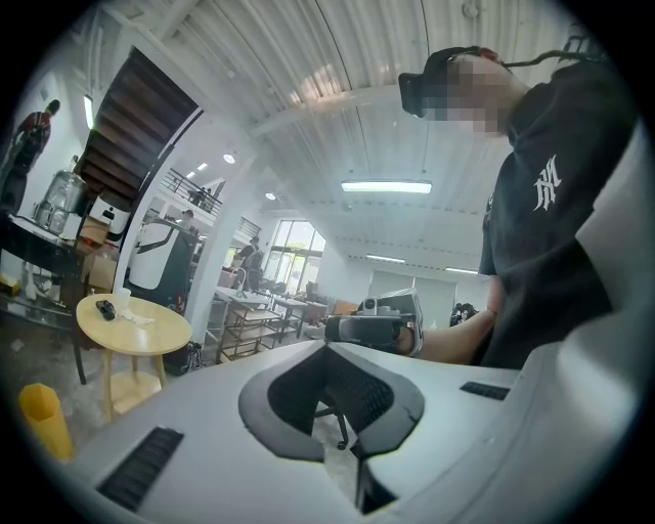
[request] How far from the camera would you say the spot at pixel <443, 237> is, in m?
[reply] Maybe 3.039m.
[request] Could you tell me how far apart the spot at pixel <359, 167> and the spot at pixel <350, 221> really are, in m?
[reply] I get 1.650m.
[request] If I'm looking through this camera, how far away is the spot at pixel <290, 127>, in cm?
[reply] About 150.9cm from the camera.
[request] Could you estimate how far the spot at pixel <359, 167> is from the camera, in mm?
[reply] Depth: 1945mm.
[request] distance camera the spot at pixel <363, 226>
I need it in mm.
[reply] The camera is 3635mm from the spot at pixel <363, 226>.
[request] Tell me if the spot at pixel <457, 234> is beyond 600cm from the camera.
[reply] no
